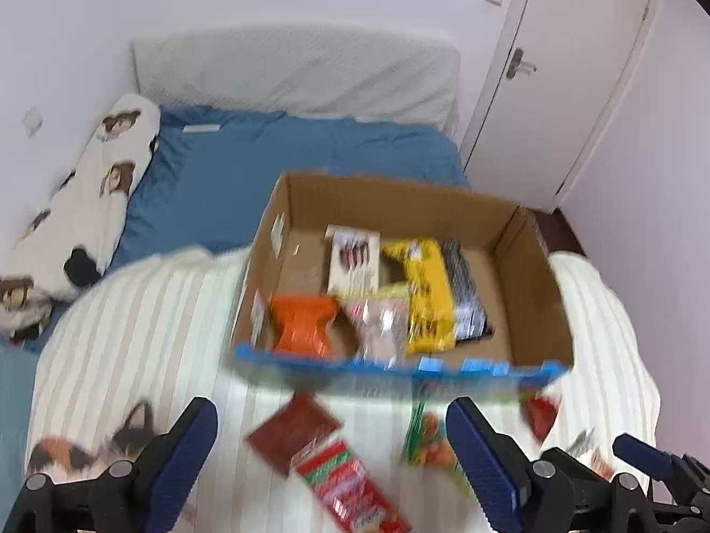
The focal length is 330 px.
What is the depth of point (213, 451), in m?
0.300
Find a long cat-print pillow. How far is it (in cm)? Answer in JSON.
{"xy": [79, 212], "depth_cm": 73.4}
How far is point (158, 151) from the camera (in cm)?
101.7
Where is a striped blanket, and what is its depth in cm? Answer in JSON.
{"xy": [155, 341], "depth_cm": 34.8}
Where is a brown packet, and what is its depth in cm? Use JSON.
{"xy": [293, 431], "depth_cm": 32.0}
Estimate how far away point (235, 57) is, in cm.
103.8
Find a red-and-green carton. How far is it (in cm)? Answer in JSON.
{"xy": [355, 498], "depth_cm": 29.1}
